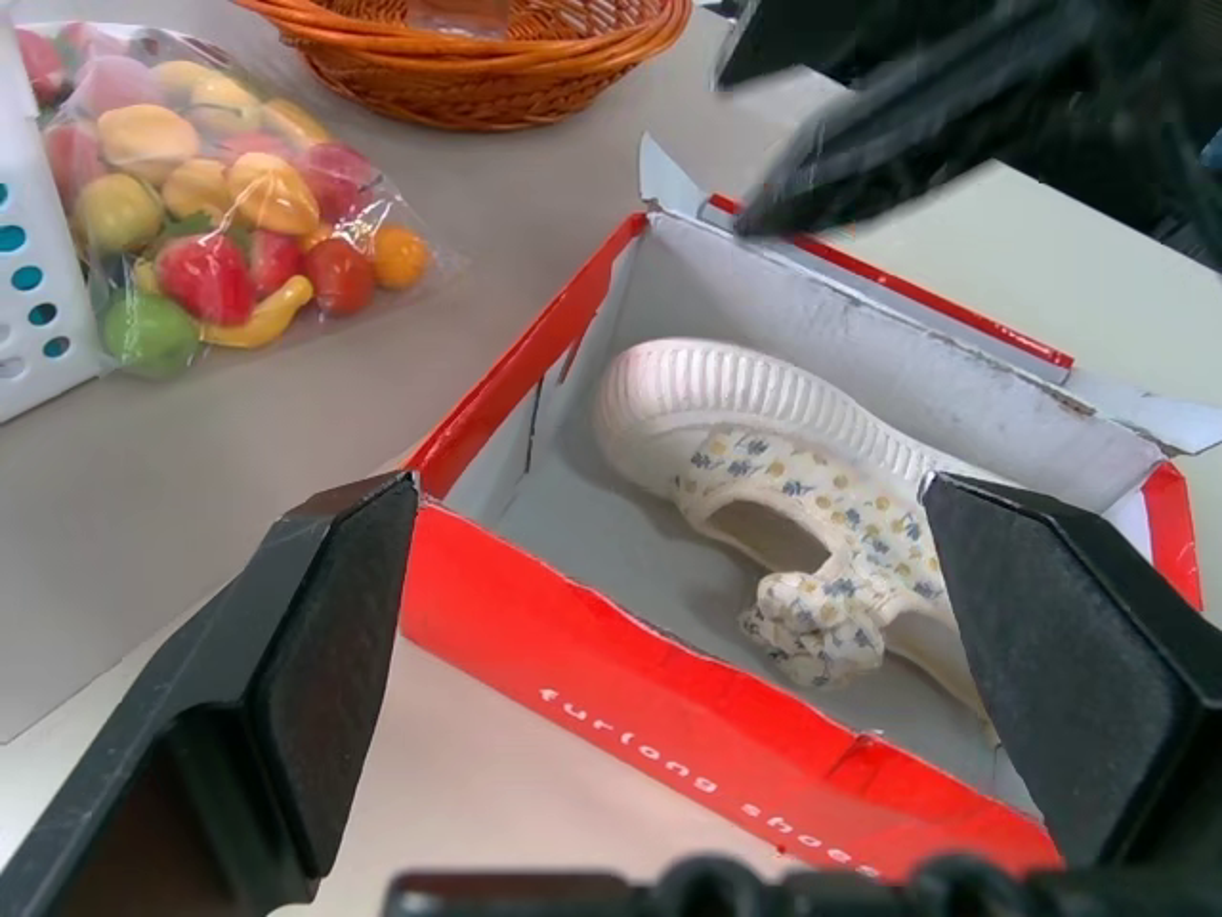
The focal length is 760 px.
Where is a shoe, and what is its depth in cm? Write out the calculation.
Pixel: (770, 459)
Edges: (745, 633), (869, 413)
Size in the image = sqrt((869 - 745)^2 + (633 - 413)^2) = 253 px
Actual size: about 7.6 cm
Depth = focal length * actual size / size in the image = 760 * 7.6 / 253 = 22.8 cm
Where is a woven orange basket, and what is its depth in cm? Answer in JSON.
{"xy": [566, 48], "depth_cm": 34.1}
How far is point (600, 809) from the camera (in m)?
0.201
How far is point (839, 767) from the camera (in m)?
0.157
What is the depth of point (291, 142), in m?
0.300
